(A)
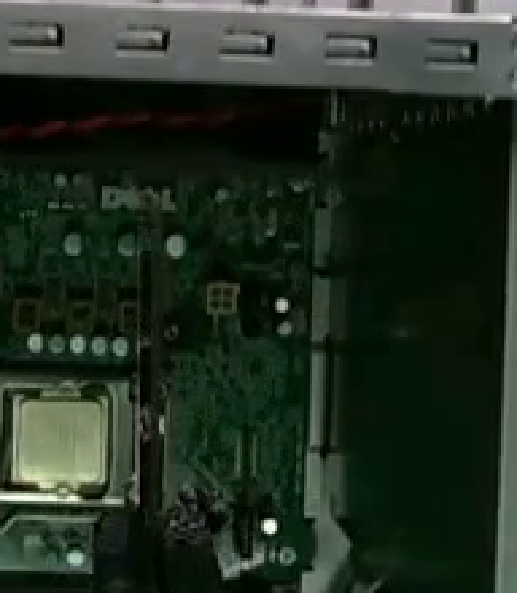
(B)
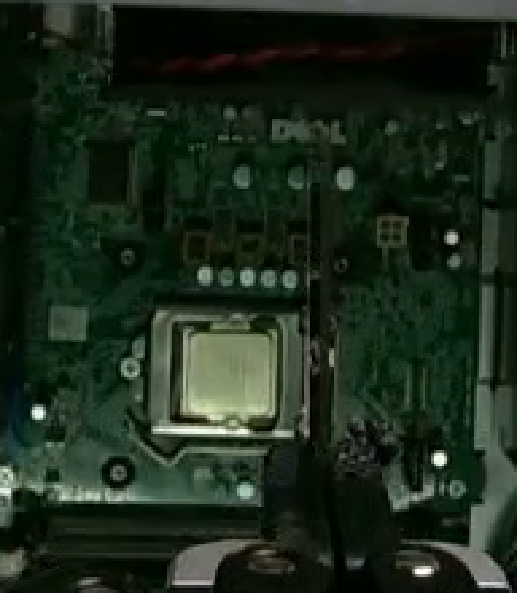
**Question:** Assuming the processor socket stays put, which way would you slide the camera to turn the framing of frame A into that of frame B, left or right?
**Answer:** left

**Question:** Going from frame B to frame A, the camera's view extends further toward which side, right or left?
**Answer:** right

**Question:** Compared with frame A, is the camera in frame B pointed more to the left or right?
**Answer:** left

